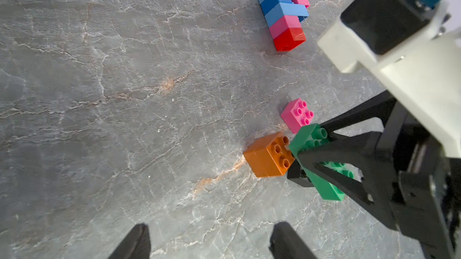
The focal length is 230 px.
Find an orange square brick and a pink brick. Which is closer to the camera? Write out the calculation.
Orange square brick: at (268, 157), depth ~ 22.9 cm
Pink brick: at (297, 116), depth ~ 29.7 cm
Compare the depths: 22.9 < 29.7
Closer to the camera: orange square brick
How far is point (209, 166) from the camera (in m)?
0.233
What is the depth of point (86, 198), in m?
0.173
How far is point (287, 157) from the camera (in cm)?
23.2
